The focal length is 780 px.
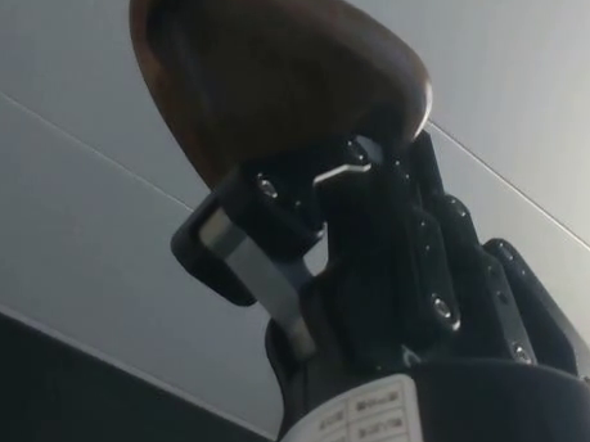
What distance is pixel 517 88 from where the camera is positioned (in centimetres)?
127.3

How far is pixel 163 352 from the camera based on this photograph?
1549 millimetres

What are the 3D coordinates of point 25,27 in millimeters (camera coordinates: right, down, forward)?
(-390, -279, 1146)

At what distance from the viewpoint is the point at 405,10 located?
1.193m

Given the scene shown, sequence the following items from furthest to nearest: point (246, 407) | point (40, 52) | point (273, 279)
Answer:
point (246, 407), point (40, 52), point (273, 279)

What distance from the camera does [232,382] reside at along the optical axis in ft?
5.306

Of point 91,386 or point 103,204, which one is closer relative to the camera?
point 103,204

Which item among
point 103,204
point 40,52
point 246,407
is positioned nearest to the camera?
point 40,52

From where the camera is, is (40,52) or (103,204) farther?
(103,204)

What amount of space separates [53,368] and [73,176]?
401mm

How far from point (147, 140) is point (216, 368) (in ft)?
1.791

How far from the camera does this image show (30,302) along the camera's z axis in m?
1.441

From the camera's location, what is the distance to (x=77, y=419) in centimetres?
145.1

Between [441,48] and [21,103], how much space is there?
2.144 feet

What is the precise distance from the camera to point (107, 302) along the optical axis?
146.0cm

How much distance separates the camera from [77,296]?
1443mm

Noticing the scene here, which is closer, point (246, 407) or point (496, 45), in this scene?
point (496, 45)

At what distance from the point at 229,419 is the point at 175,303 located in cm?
36.0

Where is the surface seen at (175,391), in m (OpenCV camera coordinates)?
(-0.249, 0.355, 1.617)

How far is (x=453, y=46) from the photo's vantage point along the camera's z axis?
122.9 centimetres

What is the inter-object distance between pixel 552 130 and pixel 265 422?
86.0 cm

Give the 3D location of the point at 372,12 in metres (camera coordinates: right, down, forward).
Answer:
(0.115, -0.313, 1.189)

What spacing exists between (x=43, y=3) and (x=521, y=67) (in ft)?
2.390
